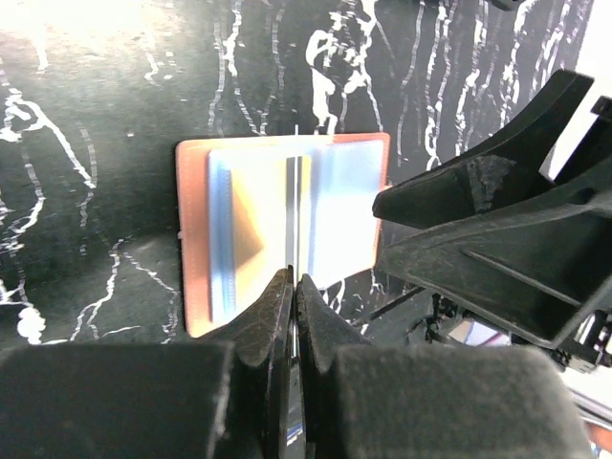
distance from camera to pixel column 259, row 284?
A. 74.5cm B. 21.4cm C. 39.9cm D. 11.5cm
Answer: B
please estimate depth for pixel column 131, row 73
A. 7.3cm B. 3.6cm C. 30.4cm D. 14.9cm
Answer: D
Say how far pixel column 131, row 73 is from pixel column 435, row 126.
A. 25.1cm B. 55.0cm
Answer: A
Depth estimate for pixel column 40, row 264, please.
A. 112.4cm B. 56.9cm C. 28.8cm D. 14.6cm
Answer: D
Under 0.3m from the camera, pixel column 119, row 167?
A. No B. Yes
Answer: B
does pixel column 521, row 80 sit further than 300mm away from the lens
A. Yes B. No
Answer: A
